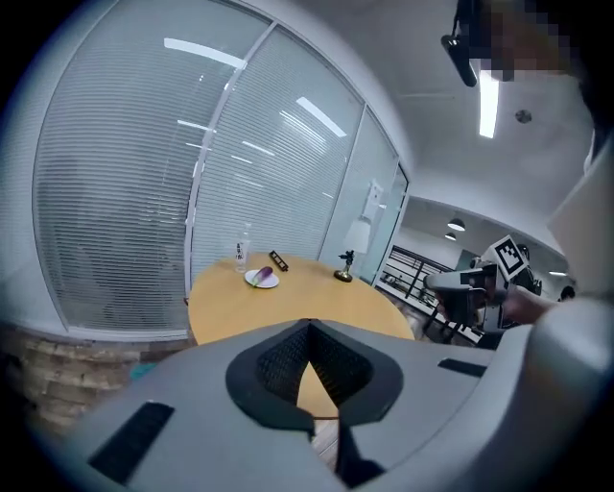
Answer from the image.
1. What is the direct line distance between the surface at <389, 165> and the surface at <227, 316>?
2458 mm.
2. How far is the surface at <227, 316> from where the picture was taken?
372 mm.
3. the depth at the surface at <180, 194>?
598 mm.
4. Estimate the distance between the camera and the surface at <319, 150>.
1027 mm.
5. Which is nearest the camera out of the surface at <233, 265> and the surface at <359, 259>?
The surface at <233, 265>.
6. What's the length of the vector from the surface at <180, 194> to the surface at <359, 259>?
2120 mm.
